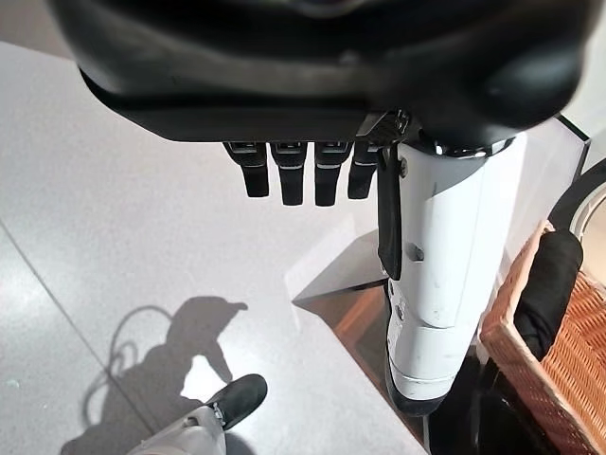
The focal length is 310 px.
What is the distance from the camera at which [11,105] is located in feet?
2.153

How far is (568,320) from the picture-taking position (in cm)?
50.6

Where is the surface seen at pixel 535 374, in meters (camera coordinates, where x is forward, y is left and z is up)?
(0.343, -0.250, -0.170)

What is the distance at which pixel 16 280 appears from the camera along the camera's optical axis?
52.9cm

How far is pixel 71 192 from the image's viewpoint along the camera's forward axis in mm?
620

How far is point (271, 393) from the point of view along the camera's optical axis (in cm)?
58.5

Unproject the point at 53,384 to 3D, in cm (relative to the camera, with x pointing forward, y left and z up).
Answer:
(48.9, 41.6, -25.9)

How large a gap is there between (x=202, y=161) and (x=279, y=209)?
22.4 cm

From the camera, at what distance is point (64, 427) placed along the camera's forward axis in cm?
47.2

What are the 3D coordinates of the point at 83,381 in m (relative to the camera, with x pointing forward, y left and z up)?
(0.502, 0.376, -0.260)

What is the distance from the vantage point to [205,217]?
695 millimetres

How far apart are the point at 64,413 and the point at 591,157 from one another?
7.465 feet

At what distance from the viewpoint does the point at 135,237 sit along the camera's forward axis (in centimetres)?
62.4

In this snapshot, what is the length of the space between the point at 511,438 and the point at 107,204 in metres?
0.797

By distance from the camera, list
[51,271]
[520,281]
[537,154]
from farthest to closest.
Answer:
[537,154], [51,271], [520,281]

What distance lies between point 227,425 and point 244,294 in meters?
0.233

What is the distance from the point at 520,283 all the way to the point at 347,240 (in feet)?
1.509

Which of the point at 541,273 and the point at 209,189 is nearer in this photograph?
the point at 541,273

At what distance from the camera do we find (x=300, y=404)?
59.3 centimetres

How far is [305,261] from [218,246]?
0.205m

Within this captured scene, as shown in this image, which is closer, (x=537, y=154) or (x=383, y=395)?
(x=383, y=395)

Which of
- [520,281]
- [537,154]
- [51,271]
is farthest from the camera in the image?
[537,154]

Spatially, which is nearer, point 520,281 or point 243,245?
point 520,281
